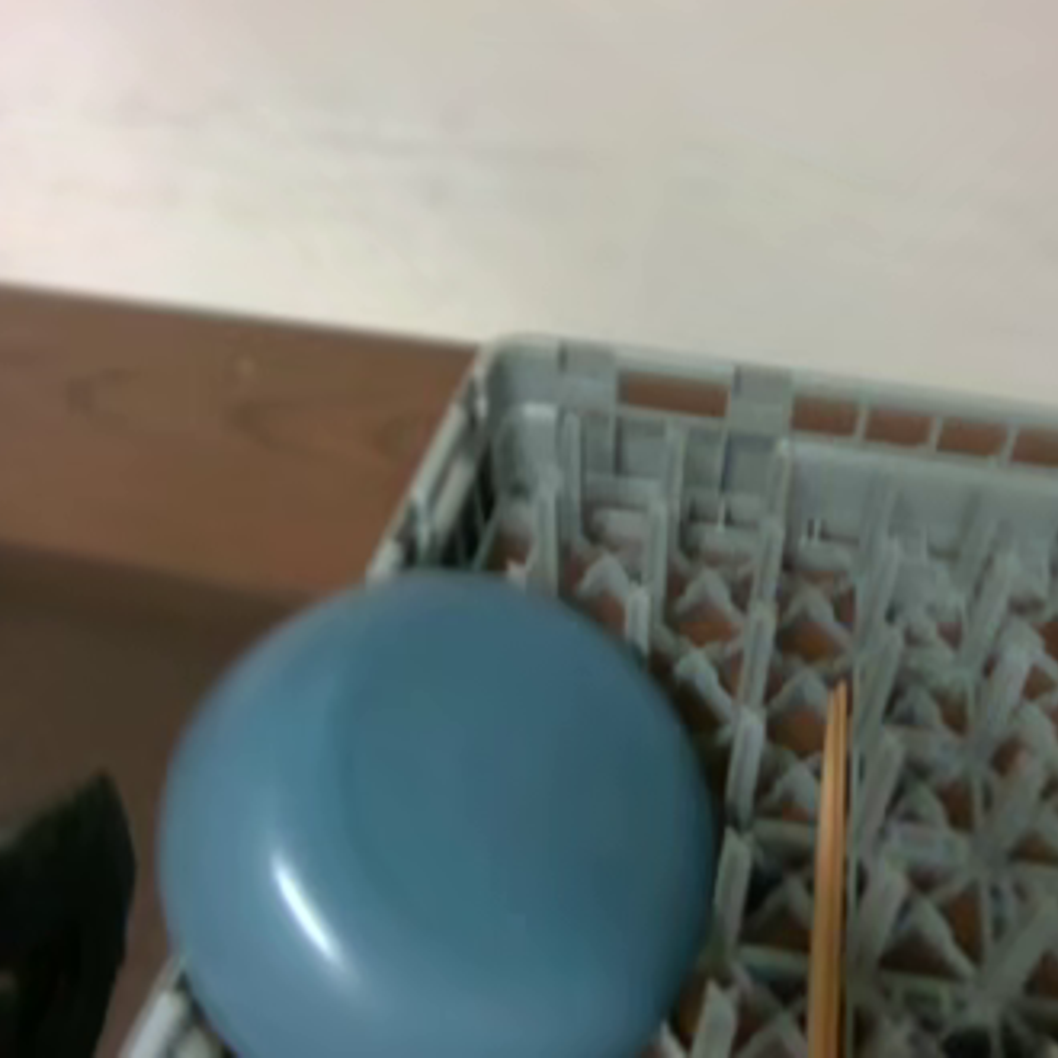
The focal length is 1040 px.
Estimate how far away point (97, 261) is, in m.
0.715
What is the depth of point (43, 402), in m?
0.645
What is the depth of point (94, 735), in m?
0.471
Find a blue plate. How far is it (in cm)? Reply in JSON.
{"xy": [440, 822], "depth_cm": 32.1}
